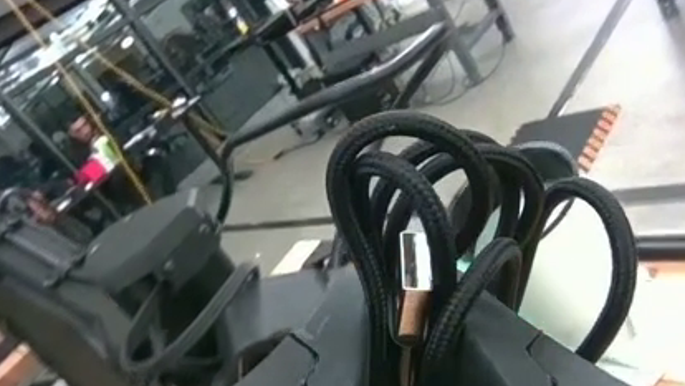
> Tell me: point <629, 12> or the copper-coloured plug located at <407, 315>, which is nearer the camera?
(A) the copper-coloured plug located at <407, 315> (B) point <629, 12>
A
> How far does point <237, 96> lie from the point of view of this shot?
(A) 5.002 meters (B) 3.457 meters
A
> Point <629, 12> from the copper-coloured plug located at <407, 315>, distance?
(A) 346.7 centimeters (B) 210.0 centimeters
A
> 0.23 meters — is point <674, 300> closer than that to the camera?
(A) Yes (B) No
B
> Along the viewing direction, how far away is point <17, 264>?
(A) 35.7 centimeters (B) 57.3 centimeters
A
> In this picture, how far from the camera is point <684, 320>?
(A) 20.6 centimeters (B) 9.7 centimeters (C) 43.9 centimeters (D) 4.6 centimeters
C
